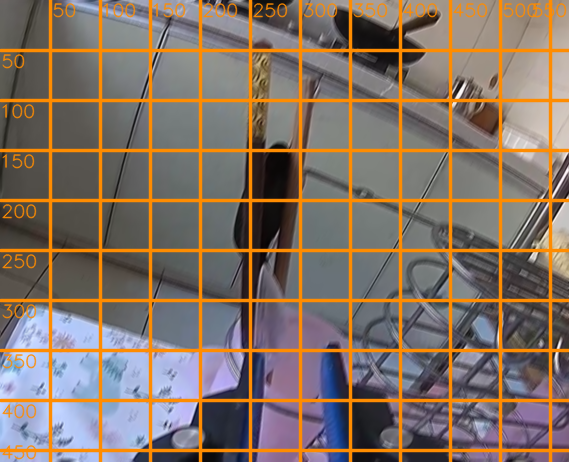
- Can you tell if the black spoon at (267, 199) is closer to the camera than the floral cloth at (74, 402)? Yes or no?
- Yes
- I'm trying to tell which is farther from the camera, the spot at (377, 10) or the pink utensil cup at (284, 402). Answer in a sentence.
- Out of the spot at (377, 10) and the pink utensil cup at (284, 402), the one further from the camera is the spot at (377, 10).
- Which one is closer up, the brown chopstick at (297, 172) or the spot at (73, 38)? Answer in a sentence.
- In the depth comparison of the brown chopstick at (297, 172) and the spot at (73, 38), the closer one is the brown chopstick at (297, 172).
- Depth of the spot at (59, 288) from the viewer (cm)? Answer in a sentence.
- The spot at (59, 288) is at a depth of 98.7 centimetres.
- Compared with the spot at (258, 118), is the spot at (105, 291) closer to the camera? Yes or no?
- No
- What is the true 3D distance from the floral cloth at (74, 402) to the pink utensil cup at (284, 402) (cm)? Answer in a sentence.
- The distance from the floral cloth at (74, 402) to the pink utensil cup at (284, 402) is 19.5 centimetres.
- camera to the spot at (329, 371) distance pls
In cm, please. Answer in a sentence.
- The depth at the spot at (329, 371) is 10.5 centimetres.
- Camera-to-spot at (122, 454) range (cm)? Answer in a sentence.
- Looking through the camera, the spot at (122, 454) is about 24.6 centimetres away.
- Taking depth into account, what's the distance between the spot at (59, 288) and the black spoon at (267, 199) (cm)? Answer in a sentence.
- Between the spot at (59, 288) and the black spoon at (267, 199), the distance is 102.7 centimetres.
